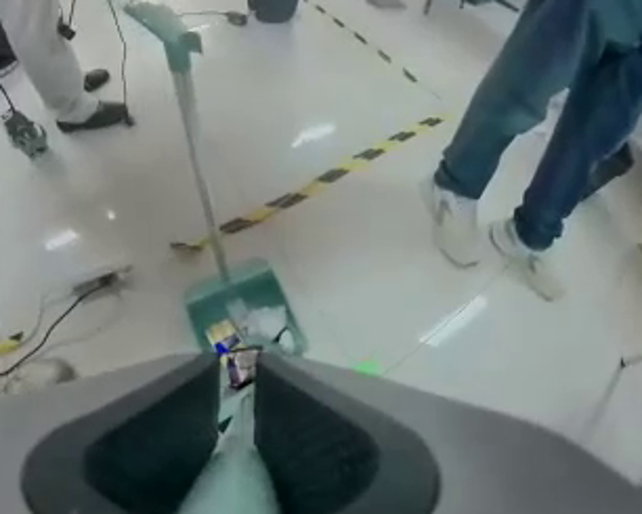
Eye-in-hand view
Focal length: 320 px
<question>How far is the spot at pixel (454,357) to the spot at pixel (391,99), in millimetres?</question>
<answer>938 mm</answer>
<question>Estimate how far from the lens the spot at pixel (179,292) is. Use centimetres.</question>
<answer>73.9 cm</answer>
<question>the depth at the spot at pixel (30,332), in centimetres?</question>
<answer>60.3 cm</answer>
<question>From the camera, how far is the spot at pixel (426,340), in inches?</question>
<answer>32.5 in</answer>
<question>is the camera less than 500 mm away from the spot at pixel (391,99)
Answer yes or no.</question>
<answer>no</answer>
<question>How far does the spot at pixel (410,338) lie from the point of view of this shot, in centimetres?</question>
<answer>81.9 cm</answer>
